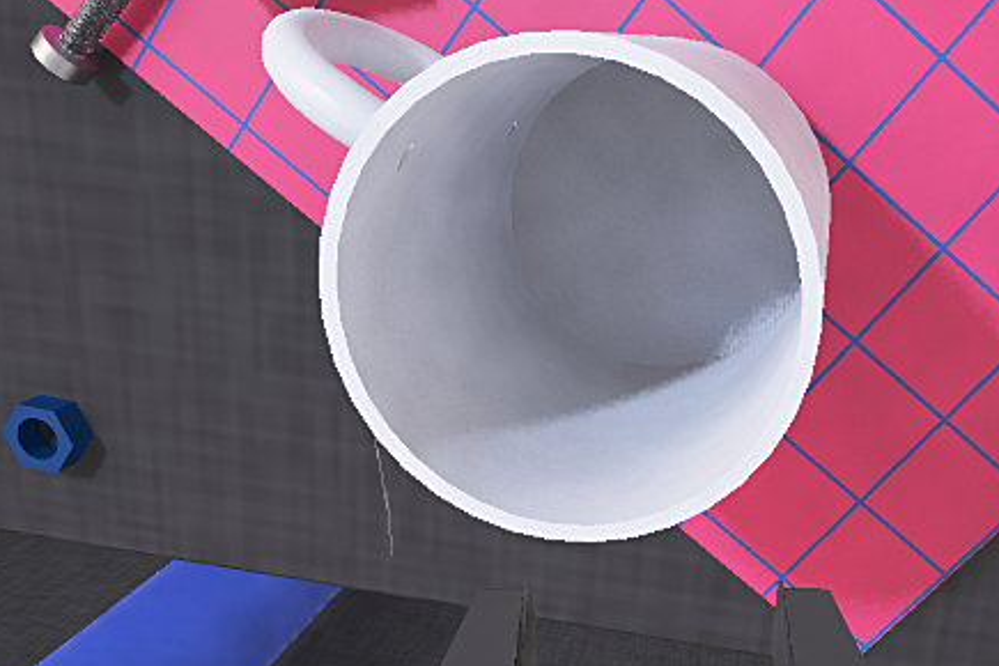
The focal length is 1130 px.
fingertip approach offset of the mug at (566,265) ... 6.4 in
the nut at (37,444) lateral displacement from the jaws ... left by 7.1 in
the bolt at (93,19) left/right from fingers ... left by 5.4 in
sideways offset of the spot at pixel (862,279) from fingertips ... right by 2.1 in
